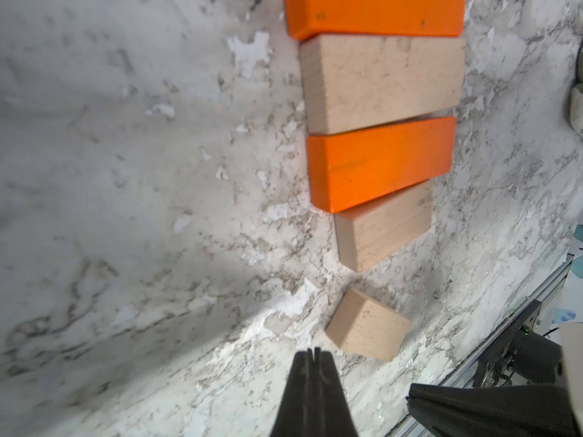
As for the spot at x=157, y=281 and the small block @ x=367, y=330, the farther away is the small block @ x=367, y=330.
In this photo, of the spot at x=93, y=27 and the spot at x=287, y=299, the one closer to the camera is the spot at x=93, y=27.
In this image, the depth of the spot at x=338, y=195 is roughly 9.9 cm.
